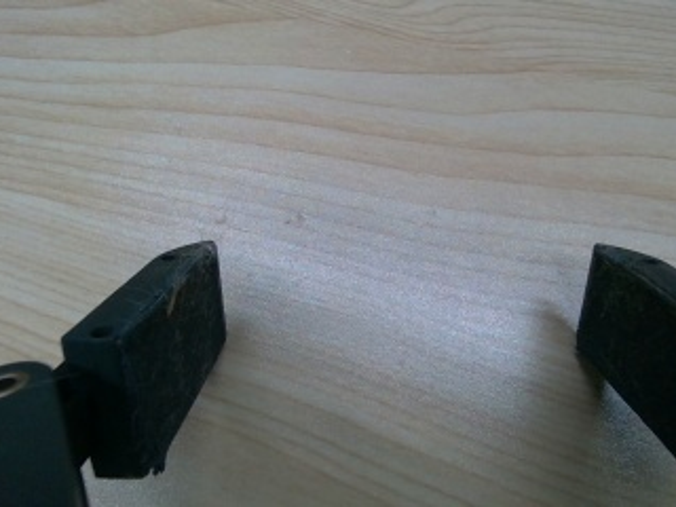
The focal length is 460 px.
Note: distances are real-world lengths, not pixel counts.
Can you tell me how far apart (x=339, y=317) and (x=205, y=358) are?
37 millimetres

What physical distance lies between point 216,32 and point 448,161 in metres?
0.097

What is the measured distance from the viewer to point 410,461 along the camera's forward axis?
0.328 feet

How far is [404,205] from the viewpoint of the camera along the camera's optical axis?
0.130 m

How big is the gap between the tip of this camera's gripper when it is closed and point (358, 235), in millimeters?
21

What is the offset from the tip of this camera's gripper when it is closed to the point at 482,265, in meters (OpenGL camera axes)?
(0.023, 0.003, -0.008)

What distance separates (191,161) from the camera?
5.56 inches

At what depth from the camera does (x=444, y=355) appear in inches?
4.32

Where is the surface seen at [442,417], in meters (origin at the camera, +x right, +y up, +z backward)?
(0.024, -0.037, -0.104)

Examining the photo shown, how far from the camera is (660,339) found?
0.072 metres

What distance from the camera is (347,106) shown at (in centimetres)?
14.7

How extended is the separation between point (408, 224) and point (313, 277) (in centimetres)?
3.0

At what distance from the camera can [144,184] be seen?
0.455 feet

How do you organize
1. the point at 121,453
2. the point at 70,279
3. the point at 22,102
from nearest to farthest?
the point at 121,453, the point at 70,279, the point at 22,102

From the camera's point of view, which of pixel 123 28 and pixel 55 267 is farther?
pixel 123 28

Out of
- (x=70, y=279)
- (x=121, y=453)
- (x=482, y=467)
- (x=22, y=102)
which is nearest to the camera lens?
(x=121, y=453)

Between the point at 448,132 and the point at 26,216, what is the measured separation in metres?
0.126

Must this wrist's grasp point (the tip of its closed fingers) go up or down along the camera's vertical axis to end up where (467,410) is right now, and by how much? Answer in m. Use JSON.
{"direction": "down", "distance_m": 0.030}

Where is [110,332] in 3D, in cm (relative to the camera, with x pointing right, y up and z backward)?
(-3.1, -1.1, -6.4)

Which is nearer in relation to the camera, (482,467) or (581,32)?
(482,467)

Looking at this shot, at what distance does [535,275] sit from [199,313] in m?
0.084

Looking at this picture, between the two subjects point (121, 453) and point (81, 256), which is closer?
point (121, 453)

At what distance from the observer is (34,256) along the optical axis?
0.427 feet

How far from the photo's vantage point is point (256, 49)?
0.527 feet

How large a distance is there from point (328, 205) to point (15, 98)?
0.114 metres

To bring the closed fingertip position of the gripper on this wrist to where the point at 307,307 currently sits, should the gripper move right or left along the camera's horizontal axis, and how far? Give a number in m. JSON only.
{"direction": "left", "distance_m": 0.023}

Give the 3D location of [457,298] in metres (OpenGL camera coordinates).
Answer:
(0.031, -0.012, -0.116)
